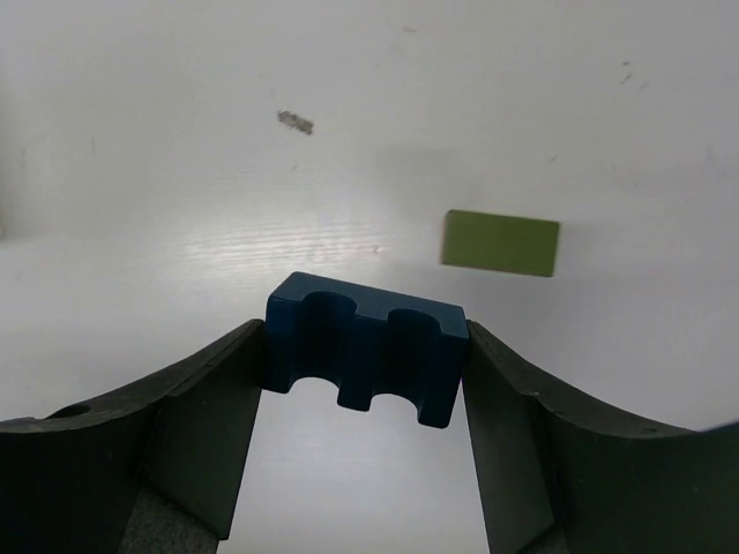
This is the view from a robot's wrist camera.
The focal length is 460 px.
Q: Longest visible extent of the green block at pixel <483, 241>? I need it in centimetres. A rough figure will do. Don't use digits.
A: Six centimetres.
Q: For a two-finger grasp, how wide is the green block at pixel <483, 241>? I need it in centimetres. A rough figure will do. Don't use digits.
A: Three centimetres.
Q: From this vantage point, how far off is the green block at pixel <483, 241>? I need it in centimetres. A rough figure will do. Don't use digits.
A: Twenty-four centimetres.
